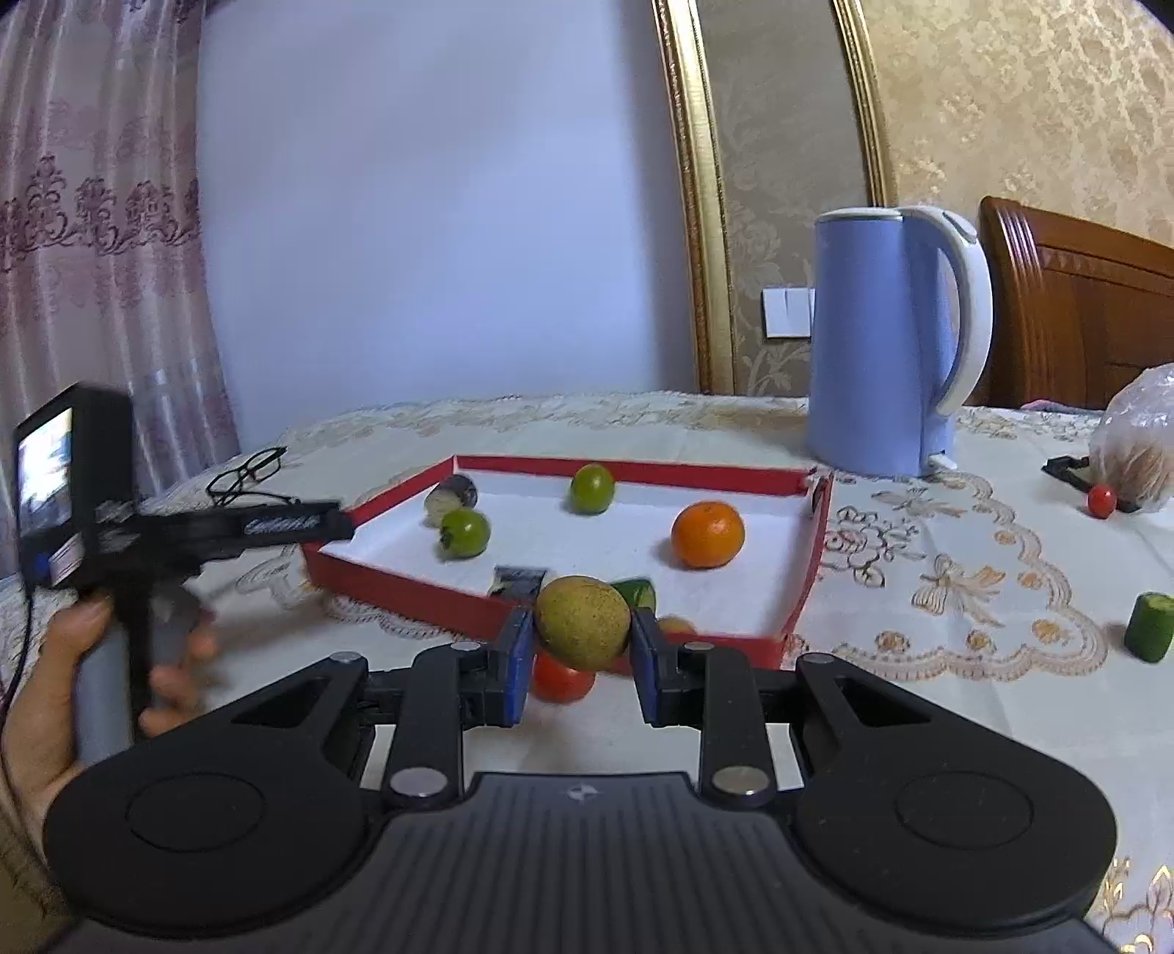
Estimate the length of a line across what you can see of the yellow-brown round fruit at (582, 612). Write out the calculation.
Physical size ≈ 2.4 cm
Endpoints: (582, 576), (582, 671)
Apparent size = 671 - 576 = 95 px
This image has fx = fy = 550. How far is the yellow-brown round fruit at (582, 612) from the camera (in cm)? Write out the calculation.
Depth = focal length × physical size / apparent size = 550 × 2.4 / 95 = 13.9 cm
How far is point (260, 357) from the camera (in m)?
1.22
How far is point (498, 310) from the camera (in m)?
1.09
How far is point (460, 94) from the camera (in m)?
0.93
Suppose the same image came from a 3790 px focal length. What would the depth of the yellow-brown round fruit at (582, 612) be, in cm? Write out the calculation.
Depth = focal length × physical size / apparent size = 3790 × 2.4 / 95 = 95.7 cm
